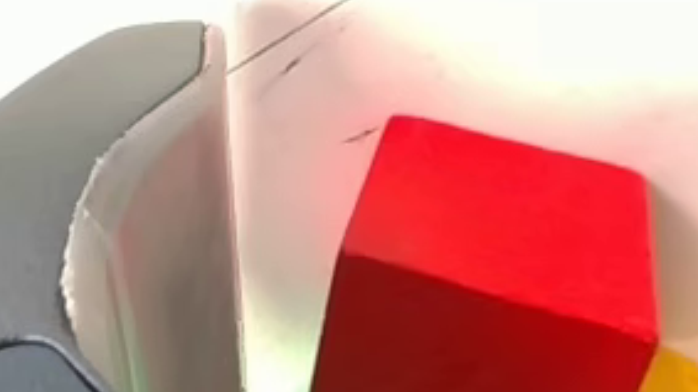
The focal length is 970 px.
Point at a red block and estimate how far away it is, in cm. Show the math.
Location: (494, 282)
Opposite edges: (339, 257), (654, 320)
Size in the image = sqrt((654 - 339)^2 + (320 - 257)^2) = 321 px
Physical size ≈ 3.9 cm
Distance from the camera = focal length * physical size / size in the image = 970 * 3.9 / 321 = 11.8 cm
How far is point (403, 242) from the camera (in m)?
0.12
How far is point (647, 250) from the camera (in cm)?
13.0
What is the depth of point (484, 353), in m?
0.12
